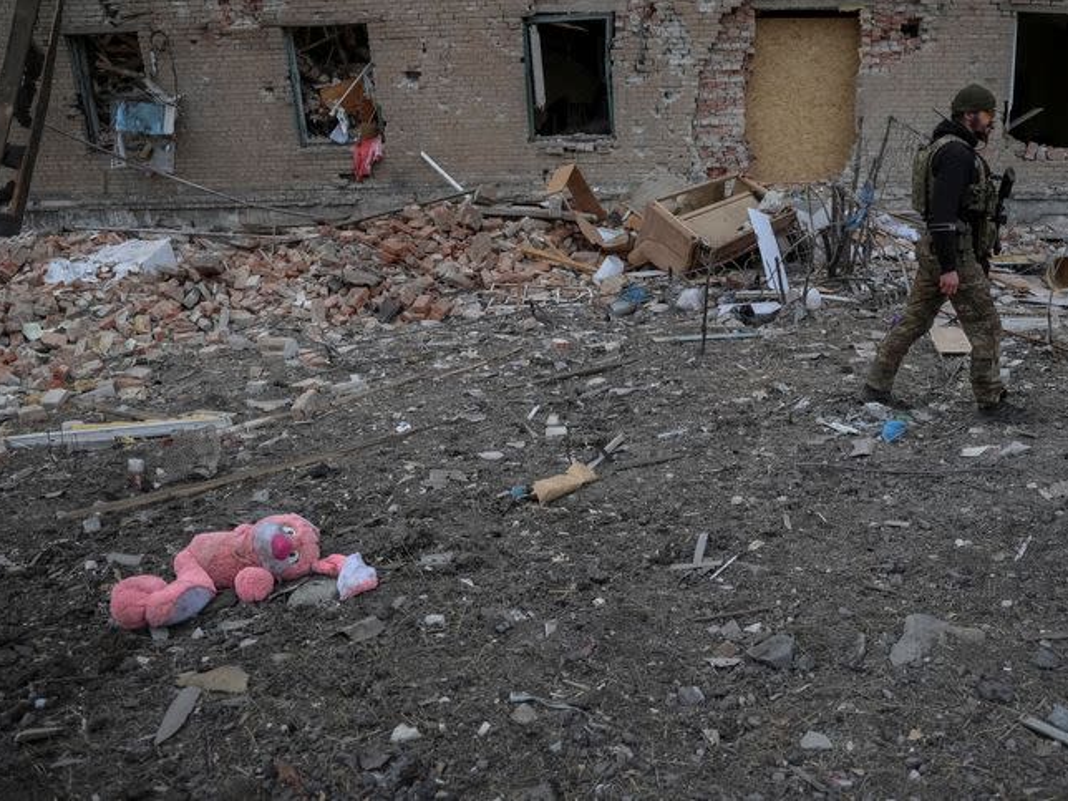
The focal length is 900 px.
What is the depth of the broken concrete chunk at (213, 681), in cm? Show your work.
Edge pixels: (179, 675), (248, 681)
Physical span ≈ 25.3 cm
Apparent span = √((248 - 179)² + (681 - 675)²) = 69 px
Distance = focal length · physical span / apparent span = 900 · 25.3 / 69 = 330.0 cm
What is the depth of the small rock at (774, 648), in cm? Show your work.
Edge pixels: (746, 650), (795, 650)
Physical span ≈ 18.1 cm
Apparent span = 795 - 746 = 49 px
Distance = focal length · physical span / apparent span = 900 · 18.1 / 49 = 332.4 cm
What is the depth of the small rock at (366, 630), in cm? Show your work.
Edge pixels: (347, 637), (383, 622)
Physical span ≈ 15.6 cm
Apparent span = √((383 - 347)² + (637 - 622)²) = 39 px
Distance = focal length · physical span / apparent span = 900 · 15.6 / 39 = 360.0 cm
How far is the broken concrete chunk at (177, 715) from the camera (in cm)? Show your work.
Edge pixels: (195, 686), (157, 746)
Physical span ≈ 24.8 cm
Apparent span = √((195 - 157)² + (746 - 686)²) = 71 px
Distance = focal length · physical span / apparent span = 900 · 24.8 / 71 = 314.4 cm
